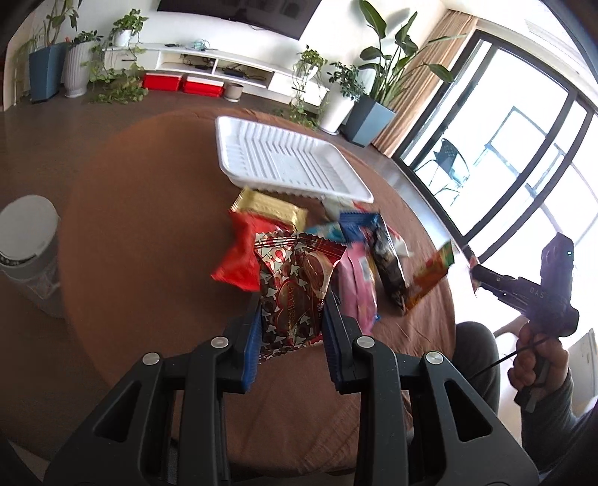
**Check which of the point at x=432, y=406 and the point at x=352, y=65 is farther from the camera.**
The point at x=352, y=65 is deeper.

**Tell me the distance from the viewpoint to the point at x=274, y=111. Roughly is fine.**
The depth is 7 feet.

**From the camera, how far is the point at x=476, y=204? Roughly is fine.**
7 feet or so.

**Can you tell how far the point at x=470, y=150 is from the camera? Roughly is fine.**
Close to 7 feet.

